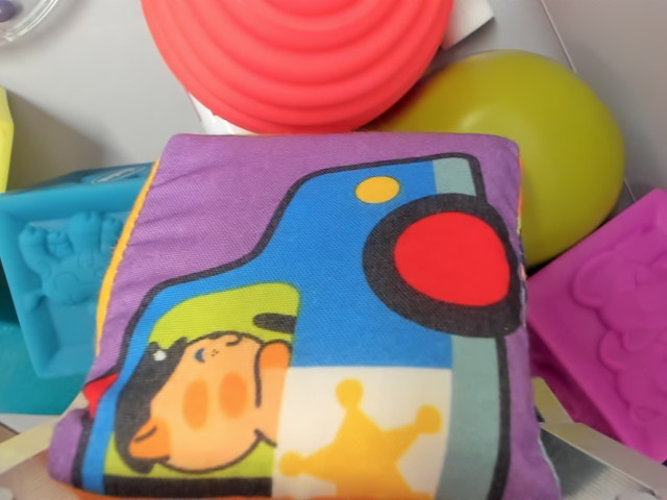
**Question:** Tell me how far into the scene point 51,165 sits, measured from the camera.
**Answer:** ~7.6in.

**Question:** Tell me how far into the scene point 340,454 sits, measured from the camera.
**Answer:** ~2.6in.

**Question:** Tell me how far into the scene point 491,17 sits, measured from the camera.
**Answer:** ~6.7in.

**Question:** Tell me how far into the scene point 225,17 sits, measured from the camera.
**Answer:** ~4.5in.

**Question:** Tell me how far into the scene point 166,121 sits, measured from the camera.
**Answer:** ~7.5in.

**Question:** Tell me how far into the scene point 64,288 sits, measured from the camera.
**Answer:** ~5.9in.

